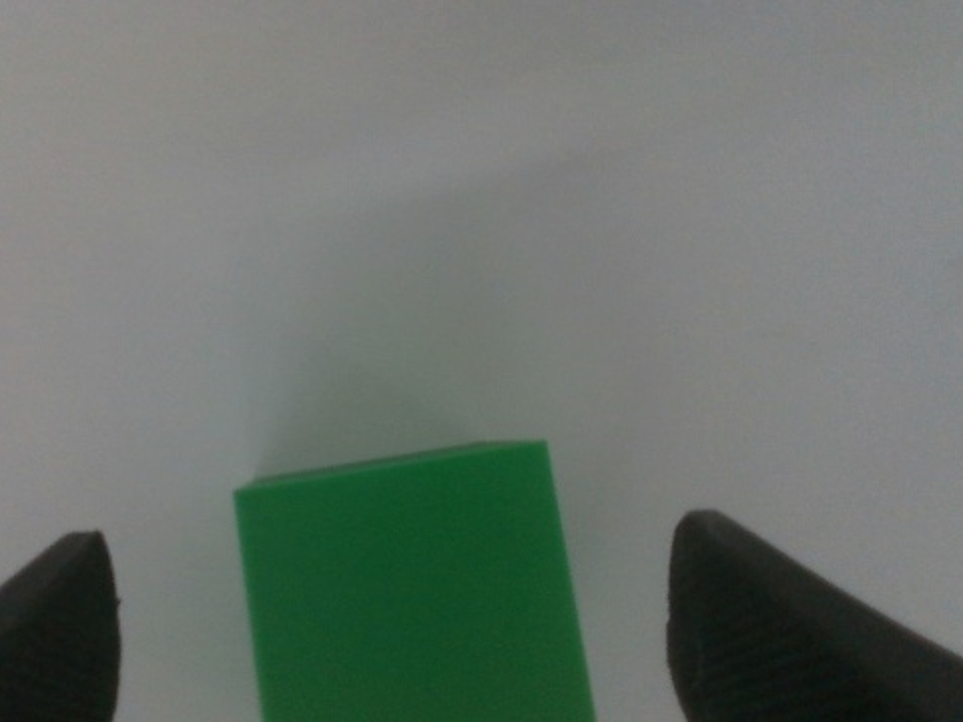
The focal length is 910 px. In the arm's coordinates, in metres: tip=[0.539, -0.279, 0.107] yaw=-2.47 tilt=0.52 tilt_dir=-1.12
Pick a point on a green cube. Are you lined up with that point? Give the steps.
Green cube: at (418, 584)
Going straight down, the gripper lands at: (384, 584)
Offset right in the picture ≈ 0.005 m
Offset up in the picture ≈ 0.000 m
Picture right, in the arm's axes = (cos(yaw), sin(yaw)) = (cos(-2.47), sin(-2.47)) = (-0.783, -0.622)
Picture up, in the arm's axes = (-sin(yaw), cos(yaw)) = (0.622, -0.783)
Move = offset right · picture right + offset up · picture up = 0.005 · (-0.783, -0.622) + 0.000 · (0.622, -0.783) = (-0.004, -0.003) m
New position = tip + move = (0.539, -0.279) + (-0.004, -0.003) = (0.535, -0.282) m
Distance to move = √((-0.004)² + (-0.003)²) = 0.005 m
Lined up (within 0.02 m)? 0.005 < 0.02, so yes
